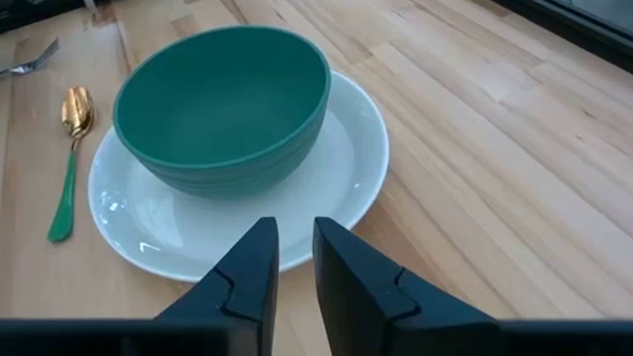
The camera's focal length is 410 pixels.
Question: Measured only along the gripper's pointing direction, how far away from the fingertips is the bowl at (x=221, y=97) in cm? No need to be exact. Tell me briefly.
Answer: 25 centimeters.

